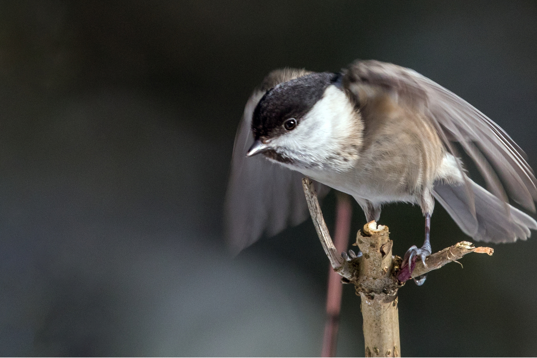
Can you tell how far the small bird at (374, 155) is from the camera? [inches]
9.3 inches
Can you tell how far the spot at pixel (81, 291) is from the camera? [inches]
12.6 inches
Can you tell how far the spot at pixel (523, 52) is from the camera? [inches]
12.7 inches
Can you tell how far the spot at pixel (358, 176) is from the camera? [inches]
9.2 inches
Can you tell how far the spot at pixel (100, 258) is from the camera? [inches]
12.7 inches
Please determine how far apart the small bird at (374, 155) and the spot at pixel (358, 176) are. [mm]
10 millimetres
